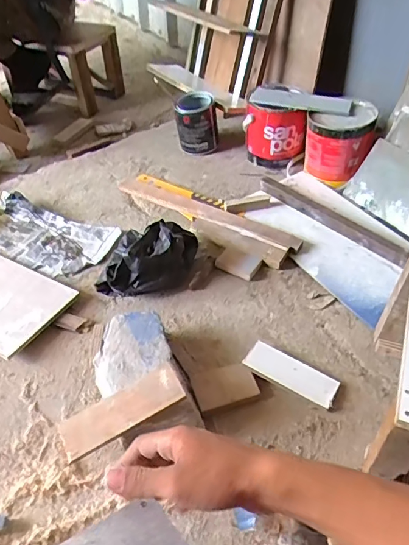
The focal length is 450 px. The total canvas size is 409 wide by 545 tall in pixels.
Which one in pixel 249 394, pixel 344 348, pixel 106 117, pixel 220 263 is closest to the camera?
pixel 249 394

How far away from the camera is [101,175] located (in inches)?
44.69

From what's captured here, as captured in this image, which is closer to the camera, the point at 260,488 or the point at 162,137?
the point at 260,488

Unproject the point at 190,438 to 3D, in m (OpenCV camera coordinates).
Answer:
(-0.011, 0.131, 0.353)

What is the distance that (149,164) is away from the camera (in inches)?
46.31

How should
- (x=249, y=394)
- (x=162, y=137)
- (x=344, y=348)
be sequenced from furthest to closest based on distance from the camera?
(x=162, y=137), (x=344, y=348), (x=249, y=394)

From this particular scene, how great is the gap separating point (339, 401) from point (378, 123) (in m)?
0.687

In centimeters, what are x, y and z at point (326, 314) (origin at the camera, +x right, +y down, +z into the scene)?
(22.3, 7.7, 81.6)

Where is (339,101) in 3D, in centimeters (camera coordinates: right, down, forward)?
(30.1, -38.0, 100.2)

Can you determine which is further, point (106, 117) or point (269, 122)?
point (106, 117)

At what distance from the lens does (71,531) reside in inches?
22.72

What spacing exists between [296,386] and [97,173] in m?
0.746

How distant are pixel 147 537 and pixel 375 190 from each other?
3.165 feet

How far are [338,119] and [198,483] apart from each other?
89.7cm

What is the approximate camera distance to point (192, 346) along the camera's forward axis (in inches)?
30.46

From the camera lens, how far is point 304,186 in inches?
41.59

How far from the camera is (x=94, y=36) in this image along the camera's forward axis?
134.7 centimetres

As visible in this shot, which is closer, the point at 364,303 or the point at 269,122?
the point at 364,303

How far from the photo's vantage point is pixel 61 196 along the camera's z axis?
1.081 metres

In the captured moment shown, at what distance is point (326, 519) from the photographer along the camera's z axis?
0.309 metres

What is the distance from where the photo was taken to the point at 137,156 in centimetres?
119.6

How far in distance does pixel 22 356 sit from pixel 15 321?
68 mm

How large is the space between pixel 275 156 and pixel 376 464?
762mm
